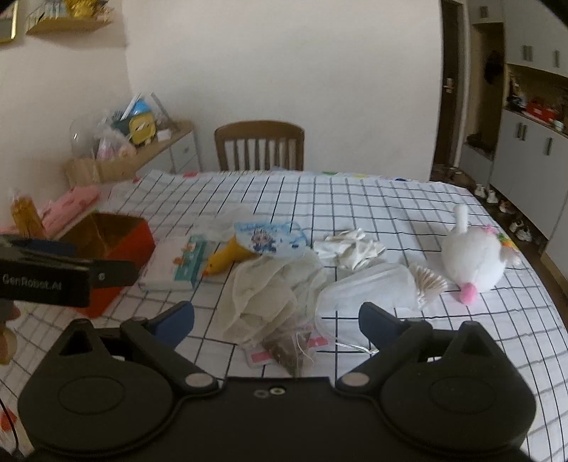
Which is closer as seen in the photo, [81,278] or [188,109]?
[81,278]

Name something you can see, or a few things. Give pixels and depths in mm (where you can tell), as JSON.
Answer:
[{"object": "white plush unicorn", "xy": [476, 256], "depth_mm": 277}, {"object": "open red tin", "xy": [107, 242], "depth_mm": 468}, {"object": "cream cloth", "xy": [263, 291], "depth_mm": 295}, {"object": "pink-labelled sachet", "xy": [284, 350], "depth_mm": 254}, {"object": "pink cloth", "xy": [71, 206], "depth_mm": 581}, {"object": "amber bottle", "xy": [23, 213]}]

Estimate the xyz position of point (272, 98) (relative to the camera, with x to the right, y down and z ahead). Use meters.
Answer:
(-0.030, -0.687, 1.125)

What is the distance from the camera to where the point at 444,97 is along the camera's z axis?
2.188 meters

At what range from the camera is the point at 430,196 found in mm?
542

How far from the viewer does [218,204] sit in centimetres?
54.8

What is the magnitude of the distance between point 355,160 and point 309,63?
1.792 feet

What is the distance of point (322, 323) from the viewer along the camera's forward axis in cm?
29.7

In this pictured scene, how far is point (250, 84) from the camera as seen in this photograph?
42.82 inches

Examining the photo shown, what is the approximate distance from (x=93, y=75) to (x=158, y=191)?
0.816 meters

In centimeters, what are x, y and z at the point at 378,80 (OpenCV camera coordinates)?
(47.0, -76.9, 102.2)

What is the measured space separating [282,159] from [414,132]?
701 millimetres

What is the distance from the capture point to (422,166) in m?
1.252

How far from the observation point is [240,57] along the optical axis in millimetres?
1009

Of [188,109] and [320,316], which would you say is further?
[188,109]

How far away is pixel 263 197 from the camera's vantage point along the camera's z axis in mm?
565

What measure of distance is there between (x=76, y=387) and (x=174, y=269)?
1.084ft
